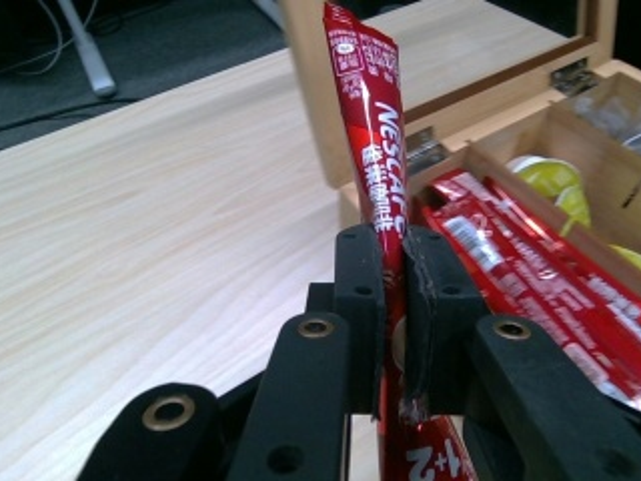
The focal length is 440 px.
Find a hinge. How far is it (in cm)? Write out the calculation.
Pixel: (425, 151)
Edges: (412, 134), (428, 165)
Apparent size = √((428 - 412)² + (165 - 134)²) = 35 px
True size ≈ 1.9 cm
Depth = focal length × true size / apparent size = 440 × 1.9 / 35 = 23.9 cm
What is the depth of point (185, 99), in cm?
40.3
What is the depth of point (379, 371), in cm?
8.1
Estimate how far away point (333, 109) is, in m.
0.21
